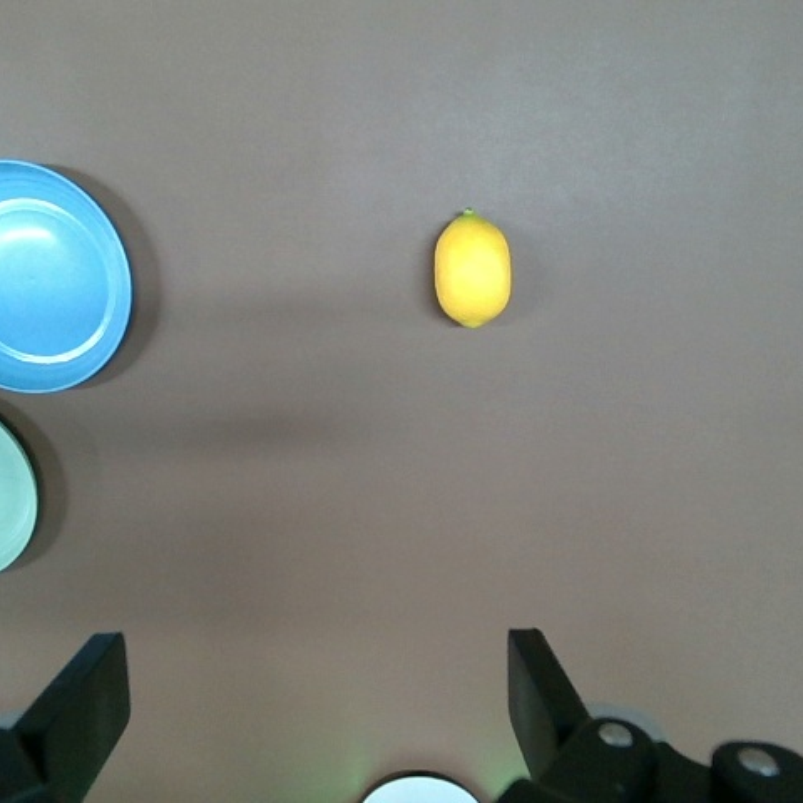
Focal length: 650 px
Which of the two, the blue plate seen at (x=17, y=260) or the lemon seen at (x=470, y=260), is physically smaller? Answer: the lemon
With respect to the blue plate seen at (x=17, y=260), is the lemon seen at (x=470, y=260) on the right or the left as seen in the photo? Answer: right
